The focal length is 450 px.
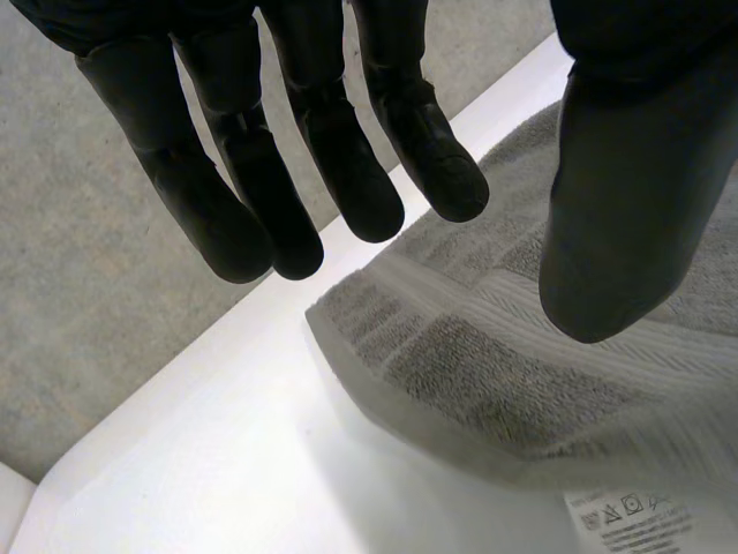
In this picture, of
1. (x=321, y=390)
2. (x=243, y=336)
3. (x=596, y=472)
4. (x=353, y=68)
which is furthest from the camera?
(x=353, y=68)

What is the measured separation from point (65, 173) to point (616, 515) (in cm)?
62.7

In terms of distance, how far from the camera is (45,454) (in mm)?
579

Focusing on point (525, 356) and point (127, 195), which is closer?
point (525, 356)

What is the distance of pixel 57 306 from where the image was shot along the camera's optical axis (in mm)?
558

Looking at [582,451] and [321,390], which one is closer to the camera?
[582,451]

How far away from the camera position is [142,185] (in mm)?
573

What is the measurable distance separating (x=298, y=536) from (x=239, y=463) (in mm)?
100

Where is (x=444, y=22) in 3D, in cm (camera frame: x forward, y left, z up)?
(70.3, -11.6, 40.4)

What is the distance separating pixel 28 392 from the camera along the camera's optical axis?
56.1 centimetres

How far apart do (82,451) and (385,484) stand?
0.50 meters

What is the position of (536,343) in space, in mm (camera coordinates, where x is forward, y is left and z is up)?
(235, -87, -32)

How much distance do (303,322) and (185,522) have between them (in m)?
0.20

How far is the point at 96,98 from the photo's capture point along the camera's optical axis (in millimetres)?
537

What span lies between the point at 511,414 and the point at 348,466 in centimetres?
9.5

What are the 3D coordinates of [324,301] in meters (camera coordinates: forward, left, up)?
(0.451, 0.045, -0.021)

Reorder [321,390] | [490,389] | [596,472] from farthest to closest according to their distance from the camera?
1. [321,390]
2. [490,389]
3. [596,472]

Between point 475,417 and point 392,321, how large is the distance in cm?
12.8

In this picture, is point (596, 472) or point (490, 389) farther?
point (490, 389)

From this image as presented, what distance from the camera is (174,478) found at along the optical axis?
0.35 m

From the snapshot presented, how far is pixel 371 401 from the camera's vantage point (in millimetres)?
282

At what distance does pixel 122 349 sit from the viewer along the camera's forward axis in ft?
1.96

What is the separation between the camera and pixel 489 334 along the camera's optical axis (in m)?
0.26
